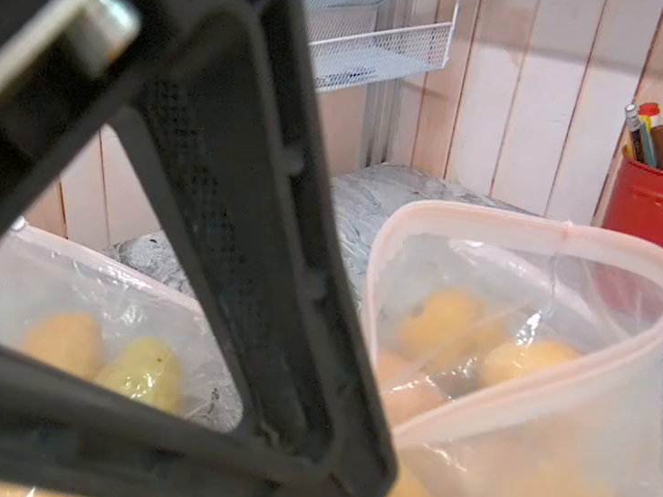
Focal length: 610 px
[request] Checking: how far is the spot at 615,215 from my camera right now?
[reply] 58.3 cm
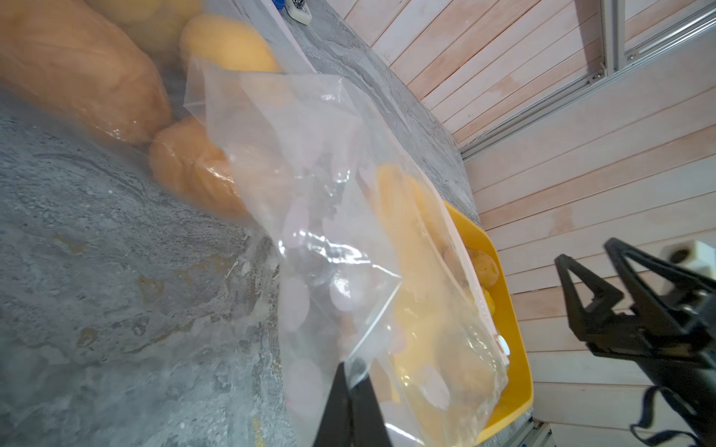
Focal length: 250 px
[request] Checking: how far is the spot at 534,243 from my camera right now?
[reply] 66.4 cm
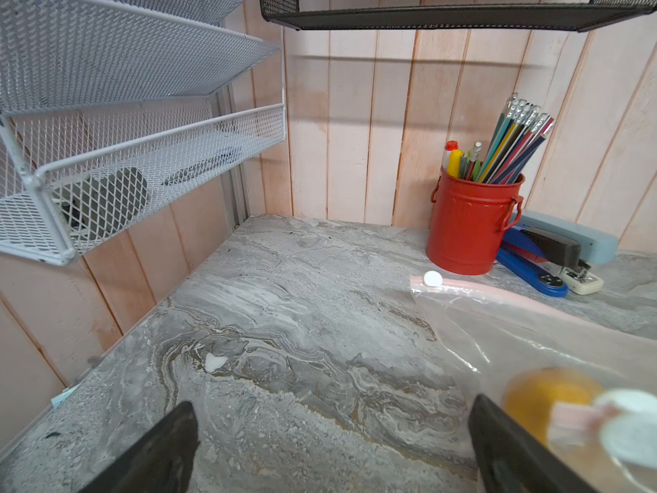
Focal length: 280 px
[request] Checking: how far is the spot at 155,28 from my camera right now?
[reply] 18.6 cm
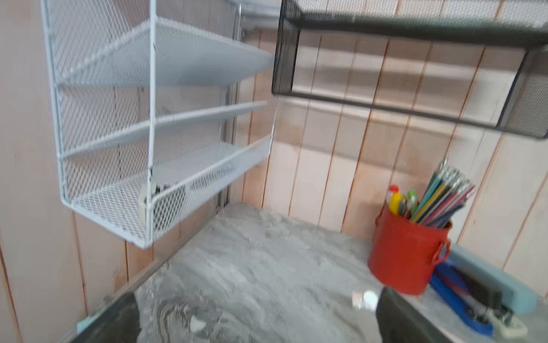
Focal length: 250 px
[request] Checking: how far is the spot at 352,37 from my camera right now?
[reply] 44.2 cm
